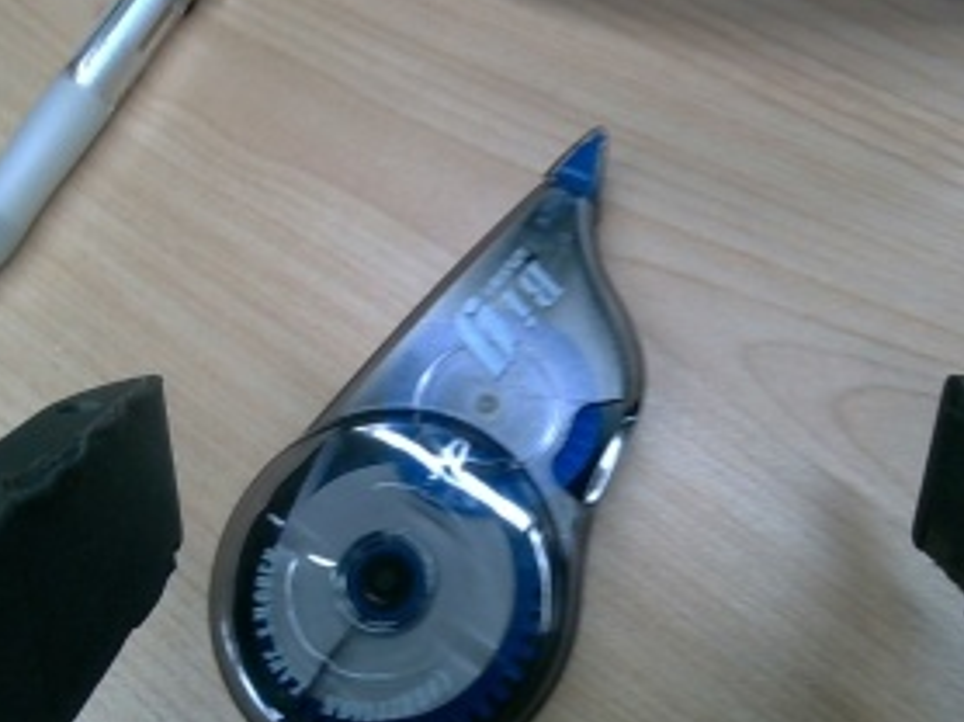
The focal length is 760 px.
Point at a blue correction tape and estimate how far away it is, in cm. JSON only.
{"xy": [397, 584], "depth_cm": 9.9}
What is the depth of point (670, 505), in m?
0.112
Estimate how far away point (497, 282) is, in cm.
11.4
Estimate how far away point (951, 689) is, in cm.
9.8
